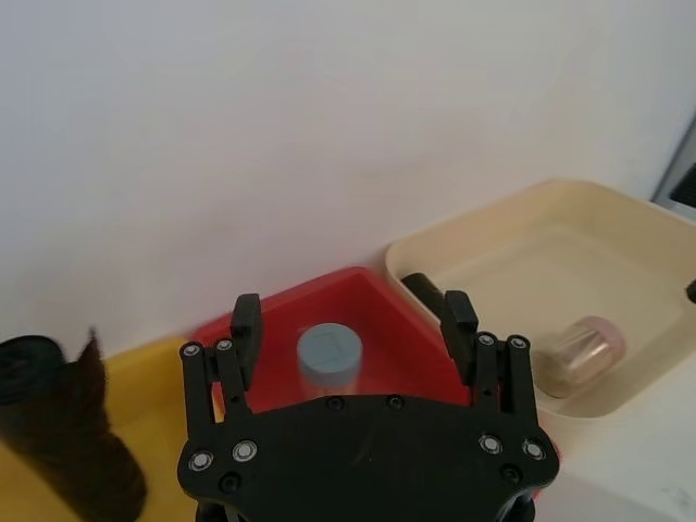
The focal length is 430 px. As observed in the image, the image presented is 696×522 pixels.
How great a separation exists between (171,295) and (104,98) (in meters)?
0.15

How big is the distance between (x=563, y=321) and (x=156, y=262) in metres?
0.44

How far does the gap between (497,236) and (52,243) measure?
48.2cm

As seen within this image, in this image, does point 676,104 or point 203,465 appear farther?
point 676,104

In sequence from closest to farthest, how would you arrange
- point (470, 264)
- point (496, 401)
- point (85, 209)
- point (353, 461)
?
point (353, 461) < point (496, 401) < point (85, 209) < point (470, 264)

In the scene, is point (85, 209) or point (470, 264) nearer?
point (85, 209)

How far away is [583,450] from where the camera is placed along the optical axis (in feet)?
1.22

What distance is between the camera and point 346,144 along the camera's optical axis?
366mm

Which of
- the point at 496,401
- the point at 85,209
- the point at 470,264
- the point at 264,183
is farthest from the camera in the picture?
the point at 470,264

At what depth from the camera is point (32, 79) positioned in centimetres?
22.5

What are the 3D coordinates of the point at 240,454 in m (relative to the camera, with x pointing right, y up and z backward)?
(-0.026, -0.047, -0.105)

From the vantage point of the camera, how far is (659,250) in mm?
530

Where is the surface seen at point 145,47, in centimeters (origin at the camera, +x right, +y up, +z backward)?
(-11.7, 12.5, -24.6)

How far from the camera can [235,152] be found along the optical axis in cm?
31.2

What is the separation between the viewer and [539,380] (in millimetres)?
433

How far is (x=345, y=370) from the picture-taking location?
0.32m

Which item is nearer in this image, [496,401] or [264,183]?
[496,401]

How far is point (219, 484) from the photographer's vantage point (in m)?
0.10

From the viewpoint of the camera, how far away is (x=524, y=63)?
1.413 ft

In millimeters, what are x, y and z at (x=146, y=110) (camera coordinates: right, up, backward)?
(-124, 94, -263)

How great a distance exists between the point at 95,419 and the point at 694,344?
50.5cm

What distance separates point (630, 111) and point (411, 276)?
0.40 metres

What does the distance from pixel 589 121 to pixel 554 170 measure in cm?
7.2
